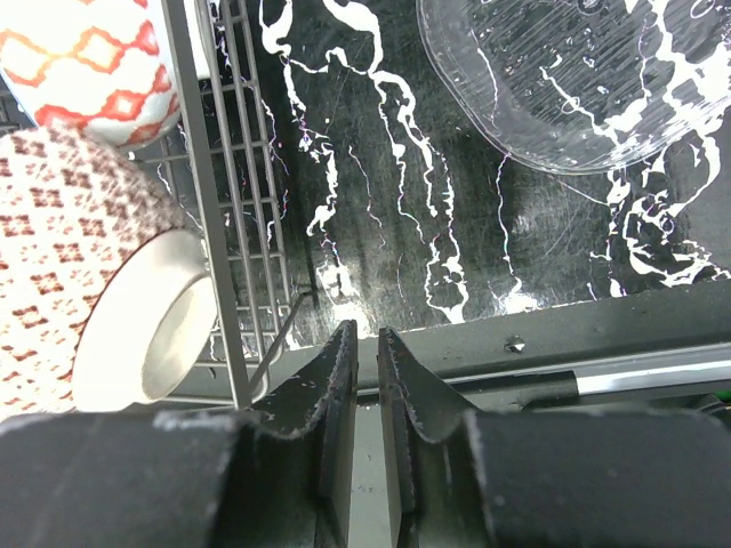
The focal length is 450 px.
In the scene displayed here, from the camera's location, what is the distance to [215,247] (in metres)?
0.157

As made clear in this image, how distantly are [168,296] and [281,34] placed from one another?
16.6 cm

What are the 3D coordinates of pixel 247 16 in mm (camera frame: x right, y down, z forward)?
(-68, -145, 244)

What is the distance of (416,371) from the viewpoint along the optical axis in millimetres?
102

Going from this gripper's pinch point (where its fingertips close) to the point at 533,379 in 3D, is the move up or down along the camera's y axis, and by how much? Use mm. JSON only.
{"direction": "down", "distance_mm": 39}

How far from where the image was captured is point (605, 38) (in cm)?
20.5

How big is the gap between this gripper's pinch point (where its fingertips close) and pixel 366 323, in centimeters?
12.3

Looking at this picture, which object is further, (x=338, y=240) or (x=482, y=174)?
(x=338, y=240)

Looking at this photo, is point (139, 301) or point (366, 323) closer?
point (139, 301)

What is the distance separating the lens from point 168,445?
0.111 ft

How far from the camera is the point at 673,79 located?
20.3 centimetres

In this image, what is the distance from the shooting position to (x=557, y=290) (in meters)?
0.239

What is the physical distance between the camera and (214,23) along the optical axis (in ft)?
0.814

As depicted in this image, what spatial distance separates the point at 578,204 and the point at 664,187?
0.128 ft

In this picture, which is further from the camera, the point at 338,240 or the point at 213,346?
the point at 213,346

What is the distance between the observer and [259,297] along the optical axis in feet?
0.934

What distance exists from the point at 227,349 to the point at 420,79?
0.165 metres

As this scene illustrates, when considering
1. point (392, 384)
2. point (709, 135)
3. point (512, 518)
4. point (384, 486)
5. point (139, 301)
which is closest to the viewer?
point (512, 518)

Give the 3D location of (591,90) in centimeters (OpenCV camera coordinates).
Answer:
(10.6, -9.0, 21.2)

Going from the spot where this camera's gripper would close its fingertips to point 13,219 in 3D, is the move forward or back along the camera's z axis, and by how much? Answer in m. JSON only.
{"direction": "back", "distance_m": 0.024}

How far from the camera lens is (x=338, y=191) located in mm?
256

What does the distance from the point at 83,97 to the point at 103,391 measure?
100 mm

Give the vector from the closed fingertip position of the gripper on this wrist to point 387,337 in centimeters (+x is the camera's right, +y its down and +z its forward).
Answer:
(0.7, -0.2, -1.6)

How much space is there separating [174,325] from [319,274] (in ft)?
0.373

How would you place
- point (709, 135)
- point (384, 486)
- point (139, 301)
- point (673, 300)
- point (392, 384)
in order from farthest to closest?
point (384, 486), point (673, 300), point (709, 135), point (139, 301), point (392, 384)

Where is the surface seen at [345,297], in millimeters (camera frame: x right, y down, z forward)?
(-15, 11, 271)

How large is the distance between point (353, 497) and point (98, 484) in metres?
0.300
